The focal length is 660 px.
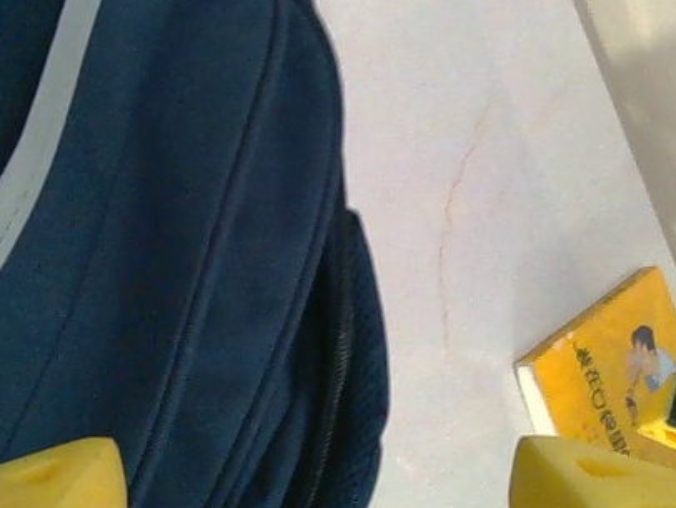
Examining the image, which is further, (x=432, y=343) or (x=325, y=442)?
(x=432, y=343)

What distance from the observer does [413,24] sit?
0.402m

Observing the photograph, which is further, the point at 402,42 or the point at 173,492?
the point at 402,42

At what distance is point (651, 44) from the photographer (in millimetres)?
588

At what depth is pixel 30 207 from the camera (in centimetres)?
16.5

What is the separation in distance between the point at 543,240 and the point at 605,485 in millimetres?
394

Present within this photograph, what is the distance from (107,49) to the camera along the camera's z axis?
18.5 centimetres

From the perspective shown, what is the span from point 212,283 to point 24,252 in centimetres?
5.0

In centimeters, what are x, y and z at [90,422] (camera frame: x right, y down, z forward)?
(-6.3, 4.3, 16.6)

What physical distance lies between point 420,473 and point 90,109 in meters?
0.241

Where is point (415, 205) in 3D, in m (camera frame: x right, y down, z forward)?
(0.043, -0.027, 0.371)

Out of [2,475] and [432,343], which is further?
[432,343]

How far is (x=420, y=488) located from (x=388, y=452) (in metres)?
0.028

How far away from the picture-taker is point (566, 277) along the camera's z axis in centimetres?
46.4

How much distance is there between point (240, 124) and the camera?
7.62 inches

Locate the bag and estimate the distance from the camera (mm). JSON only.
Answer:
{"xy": [109, 162], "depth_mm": 181}

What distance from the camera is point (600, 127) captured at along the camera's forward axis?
54.5 cm

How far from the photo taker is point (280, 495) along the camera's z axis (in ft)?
0.666
